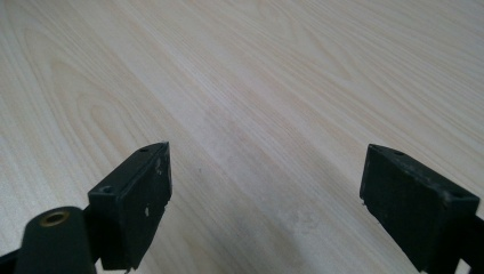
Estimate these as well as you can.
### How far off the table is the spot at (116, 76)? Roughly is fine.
0 mm

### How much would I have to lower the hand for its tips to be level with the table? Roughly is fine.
39 mm

